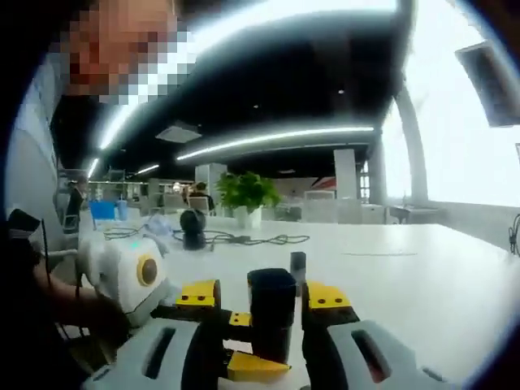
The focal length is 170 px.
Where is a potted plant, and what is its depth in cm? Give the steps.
Pixel: (246, 192)
Endpoints: (231, 208), (267, 178)
Size in pixels = sqrt((267 - 231)**2 + (208 - 178)**2) = 47 px
Actual size ~ 25.4 cm
Depth = focal length * actual size / size in pixels = 170 * 25.4 / 47 = 91.9 cm
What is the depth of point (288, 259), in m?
0.477
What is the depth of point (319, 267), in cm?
40.7
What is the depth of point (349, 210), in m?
1.318
